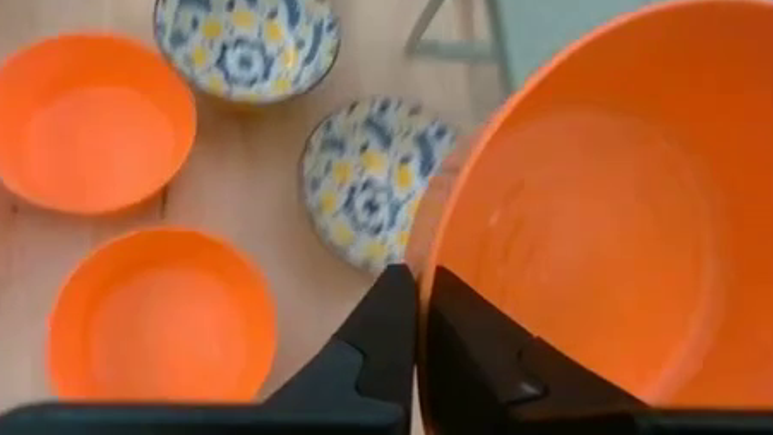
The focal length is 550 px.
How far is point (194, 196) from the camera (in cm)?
37.6
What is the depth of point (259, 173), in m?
0.394
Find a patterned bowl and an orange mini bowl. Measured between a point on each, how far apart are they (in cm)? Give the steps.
Patterned bowl: pixel (247, 29), depth ≈ 41.5 cm
Orange mini bowl: pixel (88, 110), depth ≈ 36.7 cm
Offset across the image ≈ 11.9 cm
Depth offset = 41.5 − 36.7 = 4.8 cm
Distance = √(offset across the image² + depth offset²) = √(11.9² + 4.8²) = 12.8 cm
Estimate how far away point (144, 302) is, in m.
0.340
